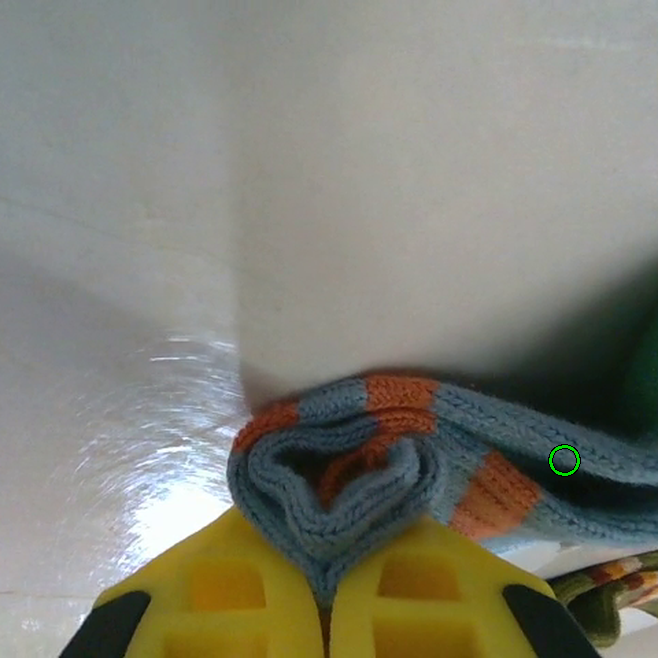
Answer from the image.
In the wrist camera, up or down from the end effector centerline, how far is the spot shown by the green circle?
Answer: up: 0.7 in
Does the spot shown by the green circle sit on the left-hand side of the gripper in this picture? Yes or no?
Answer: no
